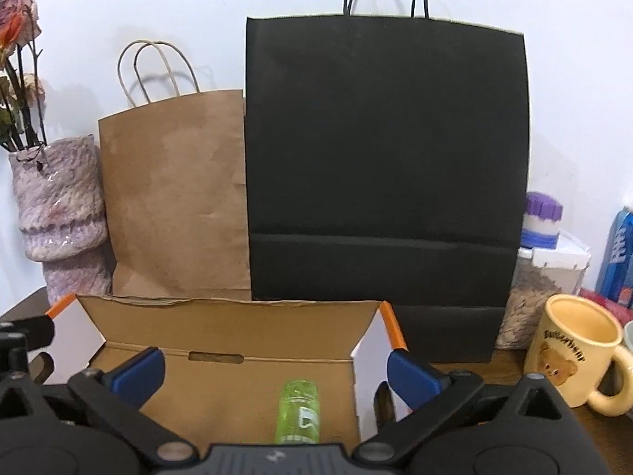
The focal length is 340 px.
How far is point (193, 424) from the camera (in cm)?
26.2
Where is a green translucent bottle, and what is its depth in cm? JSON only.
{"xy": [298, 422], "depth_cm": 22.5}
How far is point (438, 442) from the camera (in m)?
0.055
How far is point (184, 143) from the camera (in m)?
0.339
